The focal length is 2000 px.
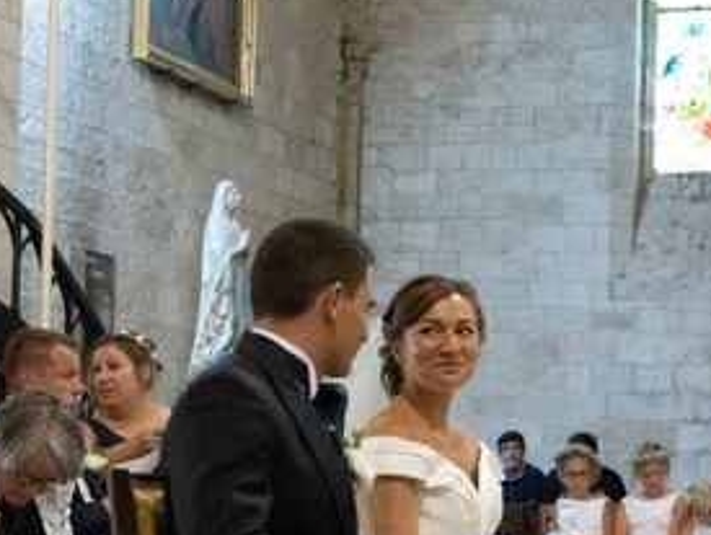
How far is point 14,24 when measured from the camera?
34.9ft

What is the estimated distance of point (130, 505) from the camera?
3.12m

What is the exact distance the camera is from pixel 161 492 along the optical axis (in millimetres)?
3244

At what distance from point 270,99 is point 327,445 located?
11.2m

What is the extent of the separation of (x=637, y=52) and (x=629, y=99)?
358 millimetres

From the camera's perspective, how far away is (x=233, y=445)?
2911mm

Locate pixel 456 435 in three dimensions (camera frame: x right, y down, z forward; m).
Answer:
(0.19, 0.32, 3.74)

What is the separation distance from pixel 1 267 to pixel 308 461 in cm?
755

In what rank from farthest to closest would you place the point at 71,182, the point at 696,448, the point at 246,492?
the point at 696,448
the point at 71,182
the point at 246,492

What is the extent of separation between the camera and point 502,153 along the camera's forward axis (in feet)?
48.9

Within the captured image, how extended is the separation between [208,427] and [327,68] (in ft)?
40.4

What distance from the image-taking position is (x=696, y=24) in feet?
48.8

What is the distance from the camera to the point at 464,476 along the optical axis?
11.9 feet

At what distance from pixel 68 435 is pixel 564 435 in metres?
10.3

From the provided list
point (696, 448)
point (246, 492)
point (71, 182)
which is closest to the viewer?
point (246, 492)

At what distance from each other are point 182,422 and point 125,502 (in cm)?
22

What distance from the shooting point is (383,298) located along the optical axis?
1572cm

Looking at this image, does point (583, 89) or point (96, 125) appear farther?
point (583, 89)

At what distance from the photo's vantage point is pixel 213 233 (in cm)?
1280

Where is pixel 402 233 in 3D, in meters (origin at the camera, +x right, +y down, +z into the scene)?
(0.35, -0.25, 15.11)

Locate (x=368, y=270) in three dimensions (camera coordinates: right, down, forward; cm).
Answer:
(2, 0, 317)

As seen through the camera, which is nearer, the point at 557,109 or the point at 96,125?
the point at 96,125

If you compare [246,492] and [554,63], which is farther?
[554,63]
